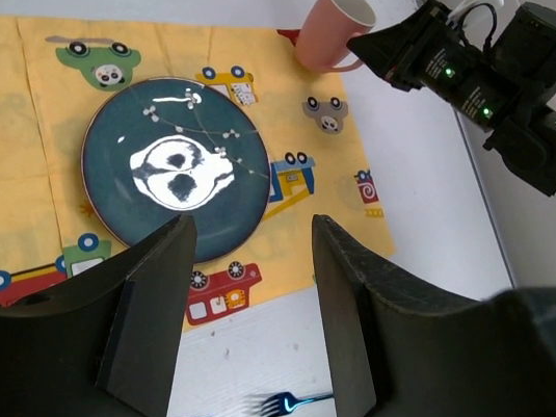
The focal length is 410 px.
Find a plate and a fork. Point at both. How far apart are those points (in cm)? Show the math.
Plate: pixel (173, 150), depth: about 45.9 cm
Fork: pixel (281, 405), depth: about 45.8 cm
Gap across the image: about 31.3 cm
Depth gap = 45.9 - 45.8 = 0.1 cm
Straight-line distance = sqrt(gap across the image^2 + depth gap^2) = sqrt(31.3^2 + 0.1^2) = 31.3 cm
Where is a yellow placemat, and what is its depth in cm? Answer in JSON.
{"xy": [27, 82], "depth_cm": 41.3}
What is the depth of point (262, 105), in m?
0.552
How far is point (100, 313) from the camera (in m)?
0.067
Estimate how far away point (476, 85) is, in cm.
41.3
